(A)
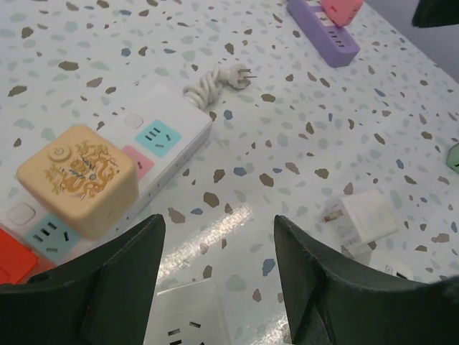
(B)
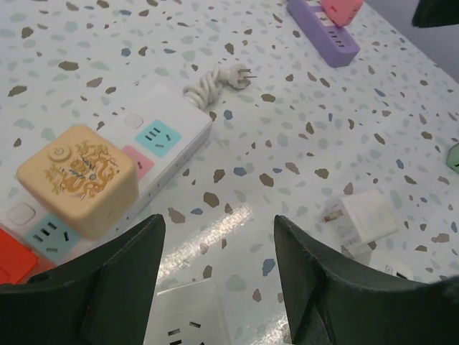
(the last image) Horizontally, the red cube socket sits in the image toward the left.
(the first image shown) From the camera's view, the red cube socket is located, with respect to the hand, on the left.
